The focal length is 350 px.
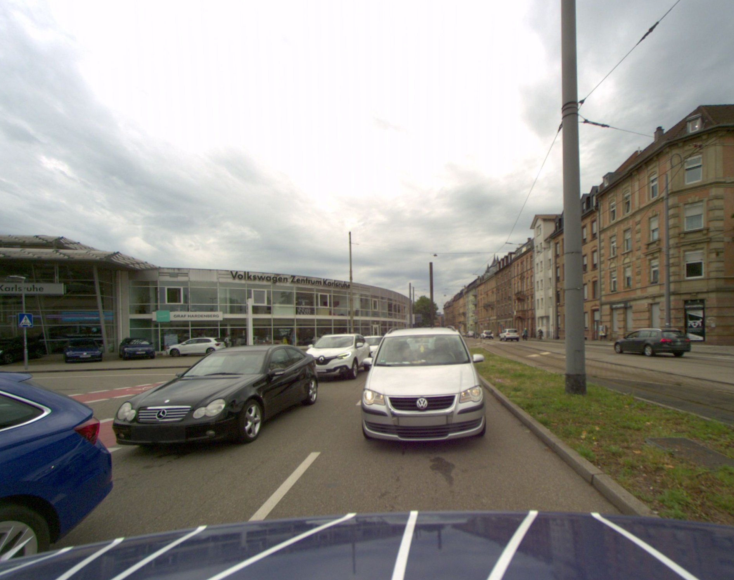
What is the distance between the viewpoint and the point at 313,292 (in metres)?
36.9

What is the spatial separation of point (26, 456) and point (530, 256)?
6275 cm

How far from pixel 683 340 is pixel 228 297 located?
33.4 metres

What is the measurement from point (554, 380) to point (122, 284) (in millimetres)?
33422

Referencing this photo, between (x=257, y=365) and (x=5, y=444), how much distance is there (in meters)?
4.40

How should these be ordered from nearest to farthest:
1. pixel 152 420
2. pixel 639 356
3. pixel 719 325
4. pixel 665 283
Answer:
pixel 152 420, pixel 639 356, pixel 719 325, pixel 665 283

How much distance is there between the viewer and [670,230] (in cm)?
2484

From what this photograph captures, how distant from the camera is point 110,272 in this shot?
104ft

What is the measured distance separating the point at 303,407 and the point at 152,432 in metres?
3.12

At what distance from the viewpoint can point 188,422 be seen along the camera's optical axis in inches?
186

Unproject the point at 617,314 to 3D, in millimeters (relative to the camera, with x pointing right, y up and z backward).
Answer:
(24952, -2338, -32010)

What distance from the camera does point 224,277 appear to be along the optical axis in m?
33.1

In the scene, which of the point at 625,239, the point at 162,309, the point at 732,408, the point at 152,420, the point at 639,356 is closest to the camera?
the point at 152,420

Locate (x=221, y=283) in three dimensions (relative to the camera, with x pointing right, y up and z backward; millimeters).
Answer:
(-12389, 337, -33428)

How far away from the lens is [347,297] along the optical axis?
137 ft

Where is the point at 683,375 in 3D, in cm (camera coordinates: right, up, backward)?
(1036, -274, -996)

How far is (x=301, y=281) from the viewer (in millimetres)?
36092

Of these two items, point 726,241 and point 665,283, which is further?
point 665,283

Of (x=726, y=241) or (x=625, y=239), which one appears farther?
(x=625, y=239)

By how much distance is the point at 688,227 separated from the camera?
24.2 m

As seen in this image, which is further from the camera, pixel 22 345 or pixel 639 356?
pixel 22 345

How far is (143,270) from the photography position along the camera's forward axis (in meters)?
31.9

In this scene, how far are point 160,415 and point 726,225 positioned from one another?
3381 centimetres
